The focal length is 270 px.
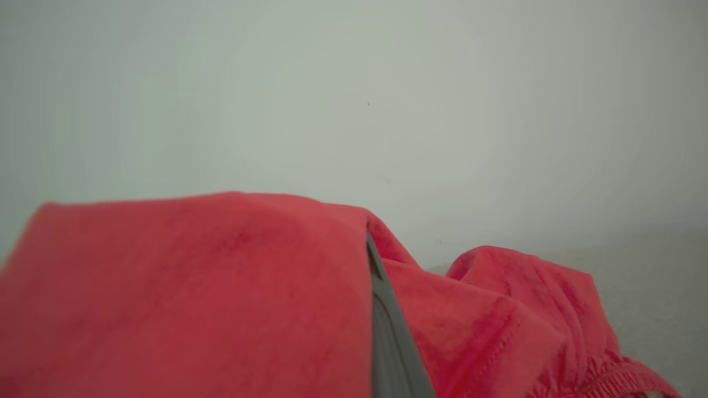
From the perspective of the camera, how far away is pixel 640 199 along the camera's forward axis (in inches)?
25.02

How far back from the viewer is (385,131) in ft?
1.90

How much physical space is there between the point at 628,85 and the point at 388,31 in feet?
1.72

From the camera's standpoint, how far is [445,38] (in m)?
0.51

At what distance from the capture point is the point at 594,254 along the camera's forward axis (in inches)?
14.71

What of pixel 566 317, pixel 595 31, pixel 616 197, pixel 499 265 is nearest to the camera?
pixel 566 317

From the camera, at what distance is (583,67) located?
52.4cm

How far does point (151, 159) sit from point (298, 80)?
37.5 cm

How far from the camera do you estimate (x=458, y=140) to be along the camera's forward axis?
0.59 m

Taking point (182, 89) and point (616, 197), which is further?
point (616, 197)

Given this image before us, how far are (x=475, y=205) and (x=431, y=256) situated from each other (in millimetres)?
169

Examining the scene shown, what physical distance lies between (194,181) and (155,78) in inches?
8.61

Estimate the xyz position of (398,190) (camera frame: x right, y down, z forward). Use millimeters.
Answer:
(105, -71, 629)

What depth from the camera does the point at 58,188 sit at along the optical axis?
2.007ft

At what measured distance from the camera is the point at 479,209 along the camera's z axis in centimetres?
64.8

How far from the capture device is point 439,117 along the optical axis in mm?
568

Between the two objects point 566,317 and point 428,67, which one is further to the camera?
point 428,67

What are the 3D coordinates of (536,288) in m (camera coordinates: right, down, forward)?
(0.167, 0.062, 0.241)

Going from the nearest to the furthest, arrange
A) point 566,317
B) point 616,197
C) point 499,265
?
point 566,317
point 499,265
point 616,197

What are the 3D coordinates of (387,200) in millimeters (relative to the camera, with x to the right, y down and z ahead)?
(81, -48, 638)

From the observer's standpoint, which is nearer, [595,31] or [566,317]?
[566,317]

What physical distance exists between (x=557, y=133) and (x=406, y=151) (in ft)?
1.11

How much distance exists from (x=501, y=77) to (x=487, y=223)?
32.6 cm
